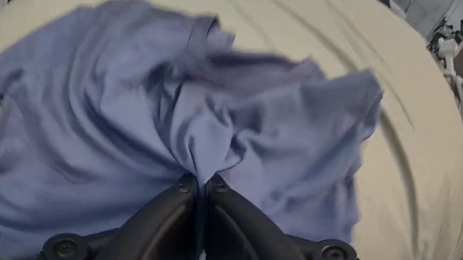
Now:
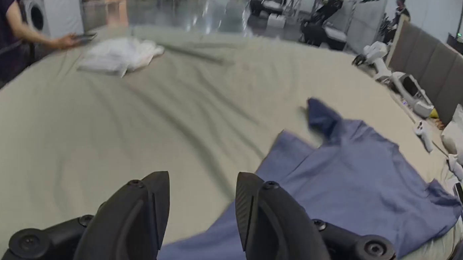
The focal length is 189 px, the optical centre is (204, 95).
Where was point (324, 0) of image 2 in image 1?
out of view
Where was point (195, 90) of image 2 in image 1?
[330, 14]
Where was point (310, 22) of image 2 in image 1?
out of view
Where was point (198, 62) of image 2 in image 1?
out of view
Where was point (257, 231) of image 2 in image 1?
on the gripper
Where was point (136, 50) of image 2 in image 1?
out of view
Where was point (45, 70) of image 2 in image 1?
out of view
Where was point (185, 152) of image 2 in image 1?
hidden
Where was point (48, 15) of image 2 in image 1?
out of view
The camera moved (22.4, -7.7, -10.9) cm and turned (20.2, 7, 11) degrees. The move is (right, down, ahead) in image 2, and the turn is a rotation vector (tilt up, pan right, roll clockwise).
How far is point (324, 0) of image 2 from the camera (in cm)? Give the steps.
In image 1: out of view, so can't triangulate
Depth ~ 214.2 cm
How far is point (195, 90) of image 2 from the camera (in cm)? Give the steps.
In image 1: (330, 14)
Lens distortion: too large to triangulate
Depth ~ 50.9 cm
